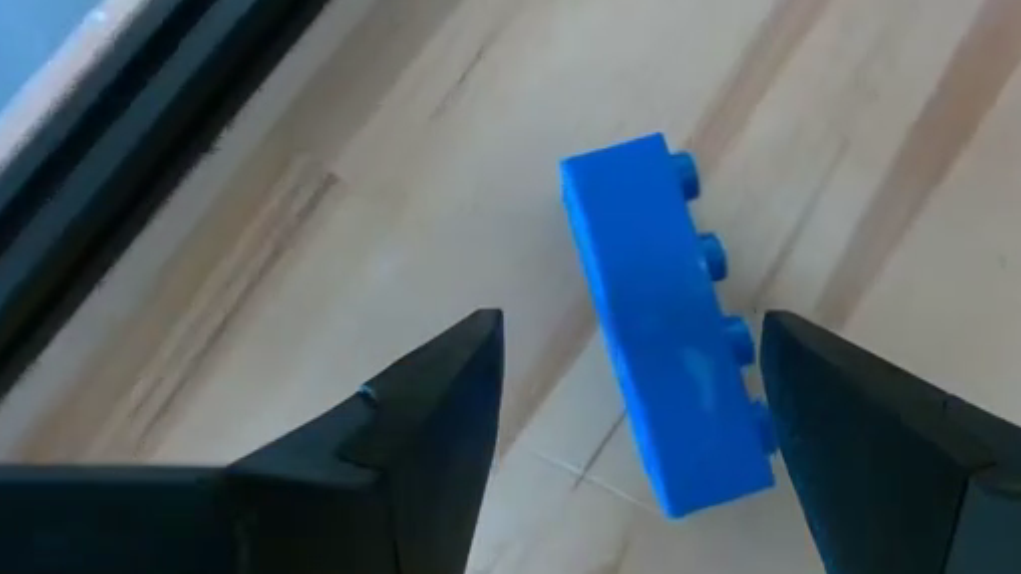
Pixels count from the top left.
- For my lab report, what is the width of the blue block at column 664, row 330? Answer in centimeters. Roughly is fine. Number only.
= 2
